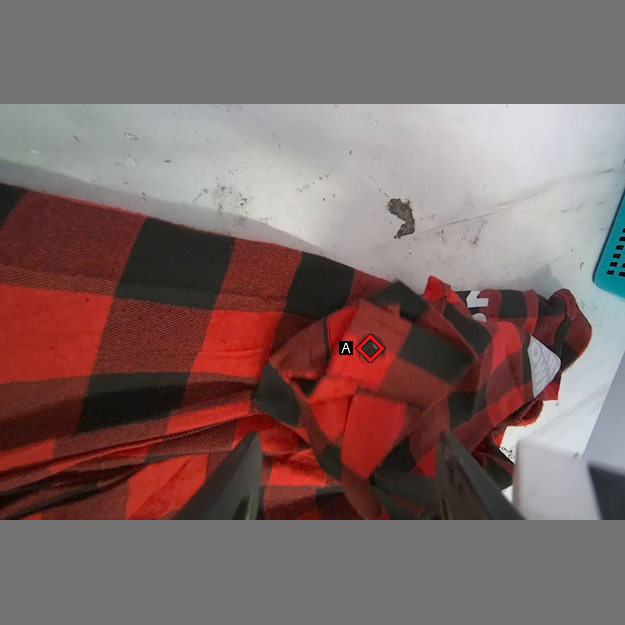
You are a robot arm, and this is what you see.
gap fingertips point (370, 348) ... 0.062 metres
